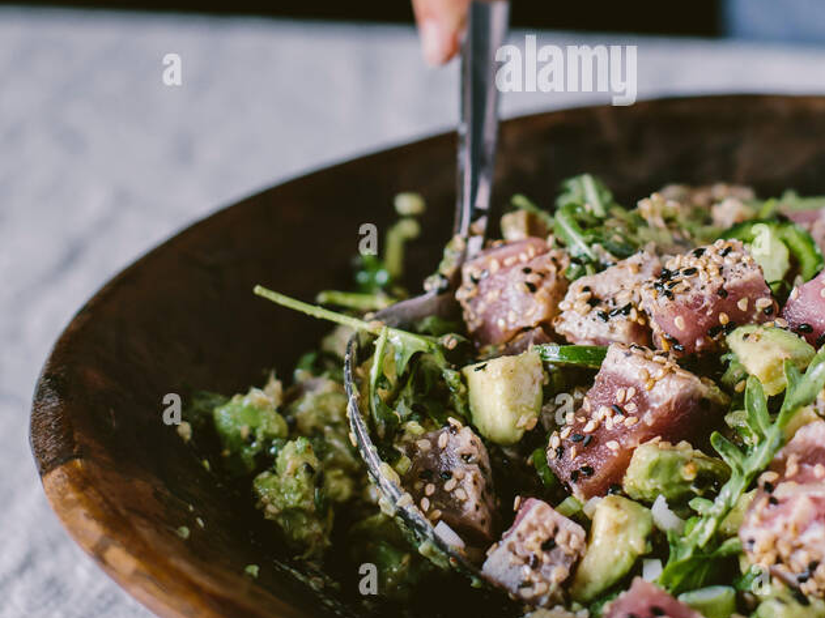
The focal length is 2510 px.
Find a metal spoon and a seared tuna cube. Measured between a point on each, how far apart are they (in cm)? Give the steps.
Metal spoon: pixel (466, 234), depth ≈ 70.4 cm
Seared tuna cube: pixel (632, 417), depth ≈ 59.8 cm
Gap across the image ≈ 5.9 cm
Depth gap = 70.4 - 59.8 = 10.6 cm
Total distance = √(gap across the image² + depth gap²) = √(5.9² + 10.6²) = 12.1 cm
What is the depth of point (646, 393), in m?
0.599
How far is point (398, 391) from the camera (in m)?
0.637
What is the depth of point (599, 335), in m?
0.625
